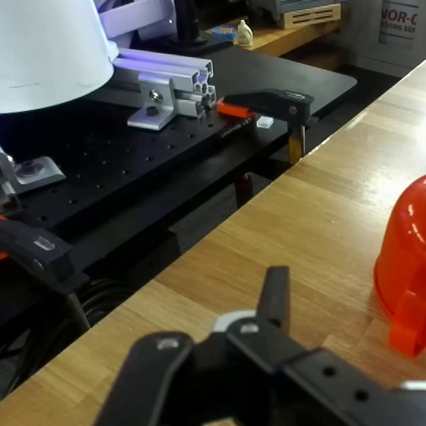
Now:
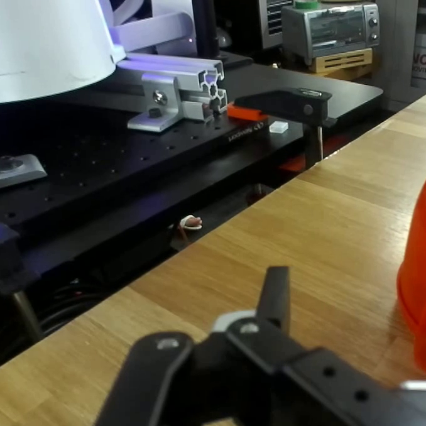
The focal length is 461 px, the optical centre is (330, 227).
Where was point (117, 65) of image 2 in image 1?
[114, 64]
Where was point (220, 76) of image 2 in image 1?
[210, 74]
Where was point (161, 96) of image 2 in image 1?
[157, 95]
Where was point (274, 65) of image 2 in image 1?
[242, 21]
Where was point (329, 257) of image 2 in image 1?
[317, 251]
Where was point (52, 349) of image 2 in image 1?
[102, 334]
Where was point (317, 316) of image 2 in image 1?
[311, 302]
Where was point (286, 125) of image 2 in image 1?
[271, 120]
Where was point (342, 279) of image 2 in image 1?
[329, 270]
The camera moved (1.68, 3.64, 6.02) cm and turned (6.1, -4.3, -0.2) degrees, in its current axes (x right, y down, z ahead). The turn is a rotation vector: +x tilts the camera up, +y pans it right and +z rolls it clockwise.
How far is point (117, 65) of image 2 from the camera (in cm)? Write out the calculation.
Same point in image 1: (114, 64)
Lens distortion: small
Corrected for the turn = (114, 64) rotated by (-6.1, 4.3, 0.2) degrees = (161, 121)
Shift in y = 121 - 65 = 56 px
Pixels from centre = 121 - 227 = -106 px
Depth = (focal length * move down - pixels from centre * move ahead) / shift = (461 * 3.64 - (-106) * 6.02) / 56 = (1678.04 - (-638.12)) / 56 = 2316.16 / 56 = 41.4 cm
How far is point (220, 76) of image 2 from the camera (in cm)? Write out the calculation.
Same point in image 1: (210, 74)
Lens distortion: small
Corrected for the turn = (210, 74) rotated by (-6.1, 4.3, 0.2) degrees = (250, 128)
Shift in y = 128 - 76 = 52 px
Pixels from centre = 128 - 227 = -99 px
Depth = (focal length * move down - pixels from centre * move ahead) / shift = (461 * 3.64 - (-99) * 6.02) / 52 = (1678.04 - (-595.98)) / 52 = 2274.02 / 52 = 43.7 cm
